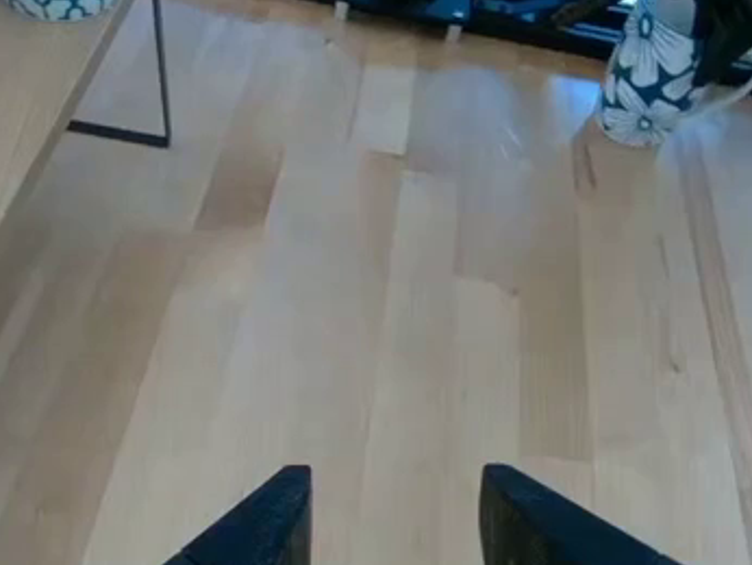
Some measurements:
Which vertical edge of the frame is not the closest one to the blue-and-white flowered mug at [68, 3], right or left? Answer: Right
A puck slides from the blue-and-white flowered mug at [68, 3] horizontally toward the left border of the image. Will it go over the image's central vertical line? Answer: No
